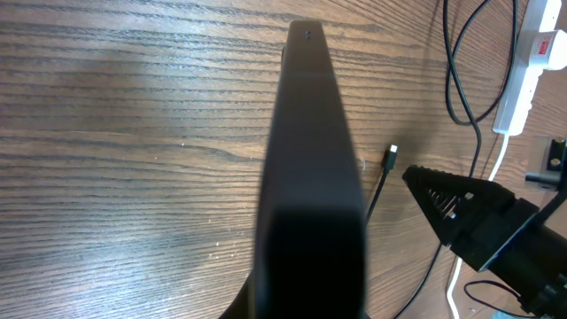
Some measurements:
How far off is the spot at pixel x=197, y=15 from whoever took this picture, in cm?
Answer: approx. 18.3 cm
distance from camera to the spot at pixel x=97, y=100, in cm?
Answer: approx. 16.5 cm
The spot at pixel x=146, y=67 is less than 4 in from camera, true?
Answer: no
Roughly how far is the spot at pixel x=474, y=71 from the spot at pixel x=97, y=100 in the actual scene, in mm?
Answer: approx. 438 mm
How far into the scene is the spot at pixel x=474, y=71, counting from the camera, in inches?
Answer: approx. 15.3 in
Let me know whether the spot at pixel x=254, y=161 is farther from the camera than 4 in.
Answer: yes
